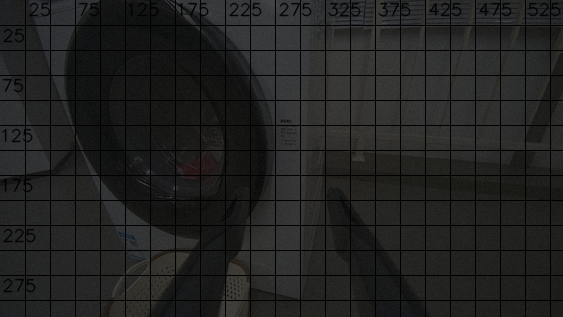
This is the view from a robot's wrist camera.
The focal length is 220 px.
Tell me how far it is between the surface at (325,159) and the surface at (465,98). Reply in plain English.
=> The distance from the surface at (325,159) to the surface at (465,98) is 81.9 centimeters.
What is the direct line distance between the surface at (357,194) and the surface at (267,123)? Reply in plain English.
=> The surface at (267,123) lies at a distance from the surface at (357,194) of about 88.6 centimeters.
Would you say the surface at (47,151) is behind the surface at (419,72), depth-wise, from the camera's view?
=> yep
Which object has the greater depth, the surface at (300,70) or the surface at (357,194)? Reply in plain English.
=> Between the surface at (300,70) and the surface at (357,194), the more distant from the lens is the surface at (357,194).
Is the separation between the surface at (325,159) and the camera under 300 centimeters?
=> yep
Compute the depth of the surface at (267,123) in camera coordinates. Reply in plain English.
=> The surface at (267,123) appears at a camera distance of 37.5 centimeters.
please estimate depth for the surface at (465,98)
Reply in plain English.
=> The z-distance from the camera to the surface at (465,98) is 113.2 centimeters.
